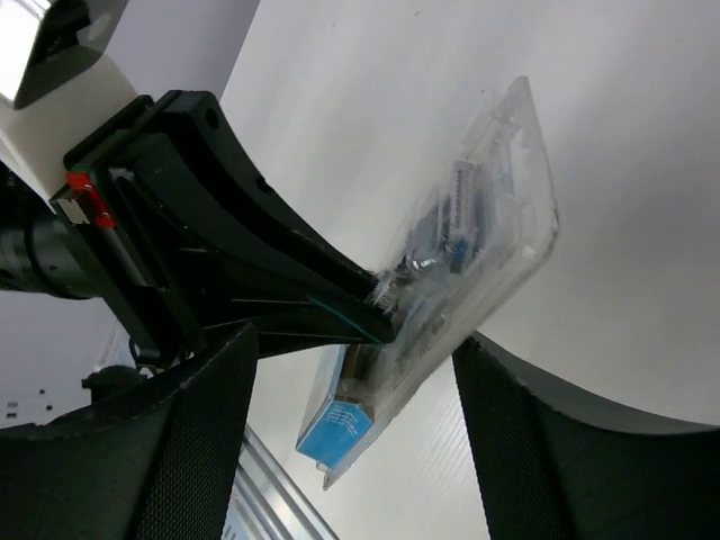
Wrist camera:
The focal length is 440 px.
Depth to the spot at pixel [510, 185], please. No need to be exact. About 124 mm
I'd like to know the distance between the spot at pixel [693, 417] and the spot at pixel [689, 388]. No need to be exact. About 17 mm
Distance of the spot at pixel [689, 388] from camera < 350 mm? Yes
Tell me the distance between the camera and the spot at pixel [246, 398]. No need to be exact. About 134 mm
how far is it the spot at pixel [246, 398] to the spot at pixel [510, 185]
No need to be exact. About 100 mm
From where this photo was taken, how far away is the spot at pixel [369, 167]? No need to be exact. About 464 mm
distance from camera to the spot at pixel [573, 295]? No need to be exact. About 318 mm
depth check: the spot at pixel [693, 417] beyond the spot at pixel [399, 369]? Yes
